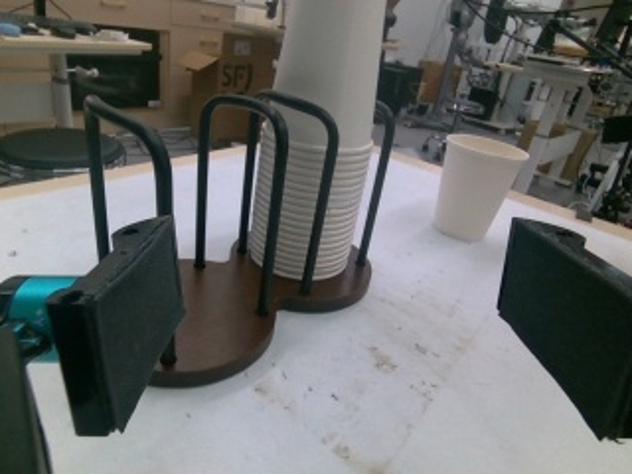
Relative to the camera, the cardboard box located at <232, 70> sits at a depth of two hundred fifty-eight centimetres.
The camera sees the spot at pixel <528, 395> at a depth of twenty-five centimetres.
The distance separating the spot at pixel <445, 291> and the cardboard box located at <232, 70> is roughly two hundred fifty-five centimetres.
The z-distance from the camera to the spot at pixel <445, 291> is thirty-four centimetres.
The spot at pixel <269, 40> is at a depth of two hundred sixty centimetres.
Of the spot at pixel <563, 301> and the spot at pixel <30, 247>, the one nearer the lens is the spot at pixel <563, 301>.
